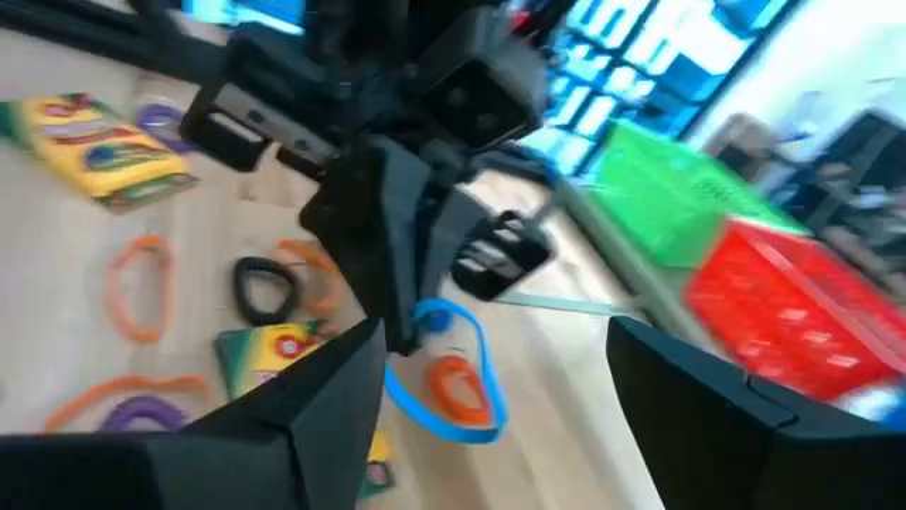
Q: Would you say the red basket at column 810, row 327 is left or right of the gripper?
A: right
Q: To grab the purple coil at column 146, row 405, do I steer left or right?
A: left
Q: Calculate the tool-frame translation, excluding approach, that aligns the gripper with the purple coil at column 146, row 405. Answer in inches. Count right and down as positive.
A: (-6.2, 3.3)
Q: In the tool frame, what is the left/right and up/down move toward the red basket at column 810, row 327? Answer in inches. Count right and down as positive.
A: (6.6, 2.4)
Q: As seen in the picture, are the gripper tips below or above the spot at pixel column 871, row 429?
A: above
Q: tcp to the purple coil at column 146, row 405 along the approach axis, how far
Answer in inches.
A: 3.0
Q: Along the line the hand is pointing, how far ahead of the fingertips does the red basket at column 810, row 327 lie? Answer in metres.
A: 0.107
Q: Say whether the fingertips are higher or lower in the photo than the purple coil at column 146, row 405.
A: higher
